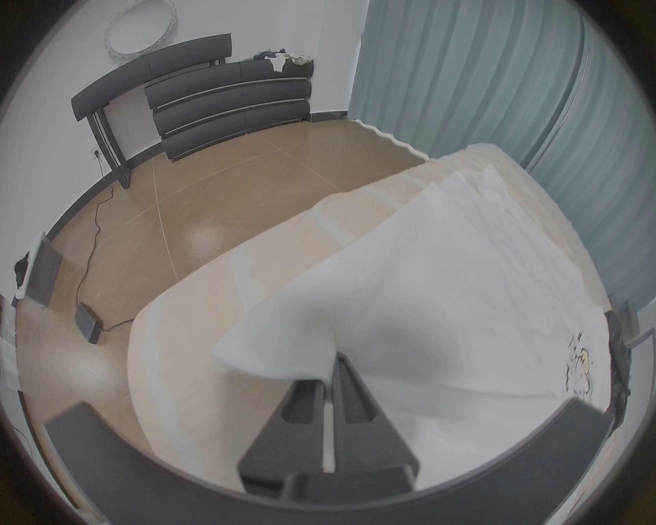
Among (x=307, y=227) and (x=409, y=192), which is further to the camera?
(x=409, y=192)

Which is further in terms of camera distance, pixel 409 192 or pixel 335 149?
pixel 335 149

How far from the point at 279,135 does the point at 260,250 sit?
4.580 ft

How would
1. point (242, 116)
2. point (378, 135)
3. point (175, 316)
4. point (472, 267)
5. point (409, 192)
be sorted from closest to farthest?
1. point (175, 316)
2. point (472, 267)
3. point (409, 192)
4. point (242, 116)
5. point (378, 135)

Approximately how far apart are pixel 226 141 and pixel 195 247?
3.194 ft

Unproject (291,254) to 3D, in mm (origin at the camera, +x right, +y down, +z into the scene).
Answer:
(-24, -5, 120)

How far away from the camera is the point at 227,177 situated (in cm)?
80.9

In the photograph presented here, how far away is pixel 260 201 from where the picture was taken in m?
0.74

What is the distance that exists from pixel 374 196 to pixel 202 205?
83.4cm

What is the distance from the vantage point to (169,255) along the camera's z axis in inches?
21.63

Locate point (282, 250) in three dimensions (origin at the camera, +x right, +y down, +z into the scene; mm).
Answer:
(-32, -8, 124)

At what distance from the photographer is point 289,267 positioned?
113mm

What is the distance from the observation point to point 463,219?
157 mm

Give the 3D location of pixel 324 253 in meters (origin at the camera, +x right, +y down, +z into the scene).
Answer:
(-0.002, -0.006, 0.125)

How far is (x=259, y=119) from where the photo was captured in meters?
1.06

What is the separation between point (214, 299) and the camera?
99 millimetres

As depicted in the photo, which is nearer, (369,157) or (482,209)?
(482,209)

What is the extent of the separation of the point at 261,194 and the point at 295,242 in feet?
2.46

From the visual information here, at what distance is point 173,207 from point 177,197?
8.2 cm

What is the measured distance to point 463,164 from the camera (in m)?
0.30

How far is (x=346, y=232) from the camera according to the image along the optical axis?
13.7cm

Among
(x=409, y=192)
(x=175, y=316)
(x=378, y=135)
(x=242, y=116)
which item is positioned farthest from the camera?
(x=378, y=135)

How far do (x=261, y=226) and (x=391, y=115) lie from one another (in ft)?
5.05
